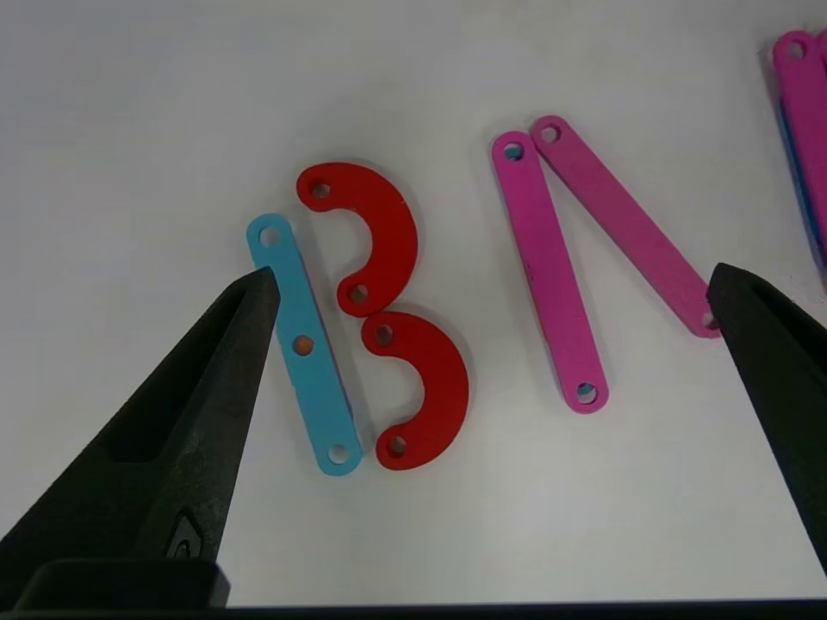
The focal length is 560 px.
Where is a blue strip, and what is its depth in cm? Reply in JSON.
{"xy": [313, 371], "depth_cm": 24.6}
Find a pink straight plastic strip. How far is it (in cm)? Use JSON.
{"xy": [547, 263], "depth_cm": 25.2}
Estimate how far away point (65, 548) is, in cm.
6.3
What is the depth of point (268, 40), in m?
0.26
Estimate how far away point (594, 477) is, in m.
0.26
